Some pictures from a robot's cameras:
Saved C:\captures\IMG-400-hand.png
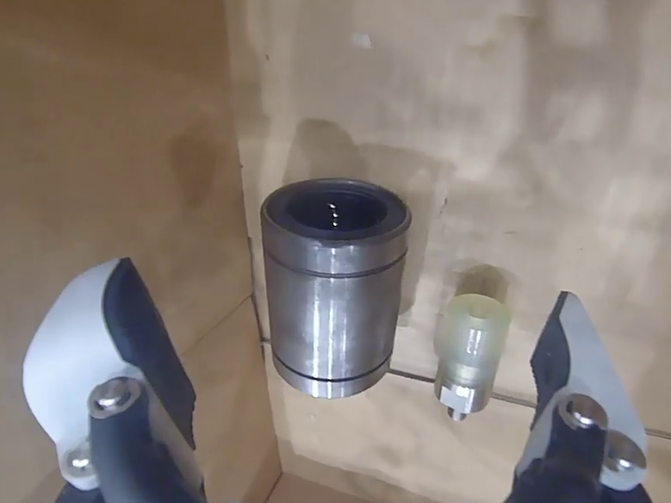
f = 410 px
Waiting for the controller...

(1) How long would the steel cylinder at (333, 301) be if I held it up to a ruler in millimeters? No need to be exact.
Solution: About 78 millimeters
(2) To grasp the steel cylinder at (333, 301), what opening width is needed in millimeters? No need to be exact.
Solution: About 45 millimeters
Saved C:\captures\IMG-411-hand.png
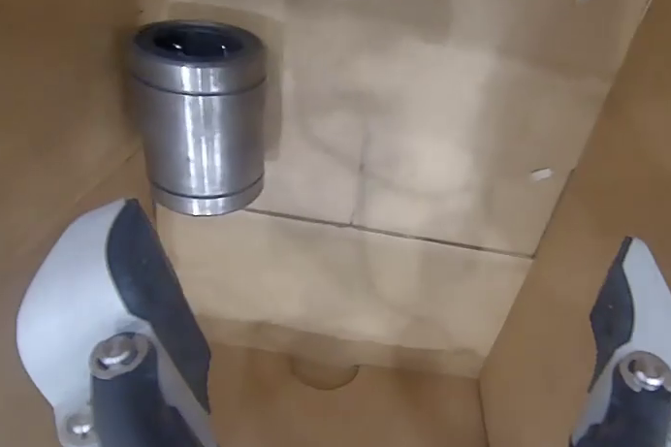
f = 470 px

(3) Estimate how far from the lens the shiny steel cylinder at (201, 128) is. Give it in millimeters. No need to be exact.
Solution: About 178 millimeters
